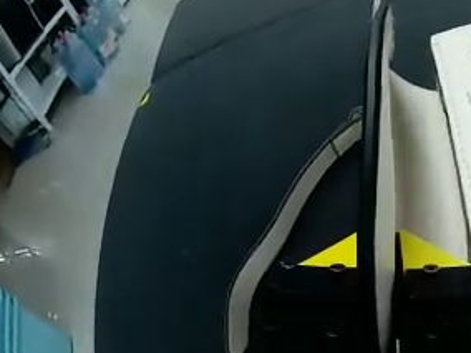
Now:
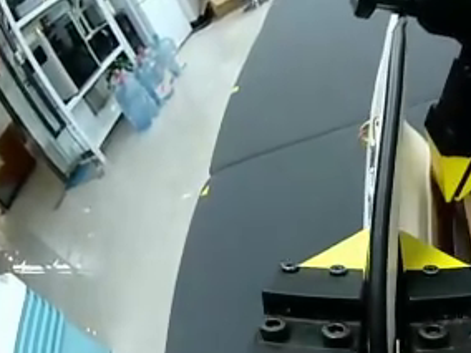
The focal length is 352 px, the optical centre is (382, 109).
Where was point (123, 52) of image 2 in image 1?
[66, 13]
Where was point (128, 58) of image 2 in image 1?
[71, 19]
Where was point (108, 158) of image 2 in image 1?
[55, 126]
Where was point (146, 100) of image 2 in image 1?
[91, 60]
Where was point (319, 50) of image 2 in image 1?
out of view
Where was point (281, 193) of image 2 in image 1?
[246, 80]
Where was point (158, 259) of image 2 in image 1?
hidden
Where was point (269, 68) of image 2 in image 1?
out of view
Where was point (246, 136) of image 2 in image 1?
[198, 33]
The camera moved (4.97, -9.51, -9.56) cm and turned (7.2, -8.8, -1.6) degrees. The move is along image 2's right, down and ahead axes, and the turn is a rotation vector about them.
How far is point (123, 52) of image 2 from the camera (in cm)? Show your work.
In image 1: (66, 13)
Lens distortion: too large to triangulate
Depth ≈ 314.6 cm
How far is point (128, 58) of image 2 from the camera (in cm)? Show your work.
In image 1: (71, 19)
Lens distortion: too large to triangulate
Depth ≈ 313.8 cm
